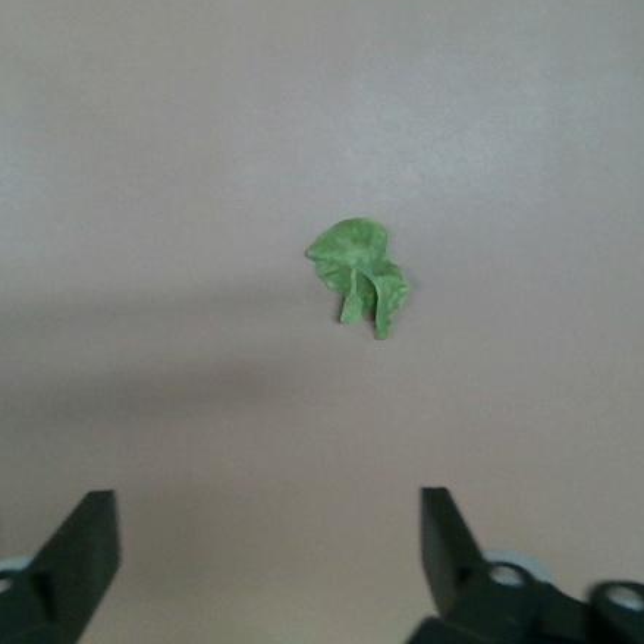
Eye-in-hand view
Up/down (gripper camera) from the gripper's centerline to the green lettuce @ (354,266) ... Up
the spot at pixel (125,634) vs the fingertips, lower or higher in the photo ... Lower
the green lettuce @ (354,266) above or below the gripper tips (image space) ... Above
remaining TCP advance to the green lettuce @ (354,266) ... 42 cm
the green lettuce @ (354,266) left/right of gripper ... Right
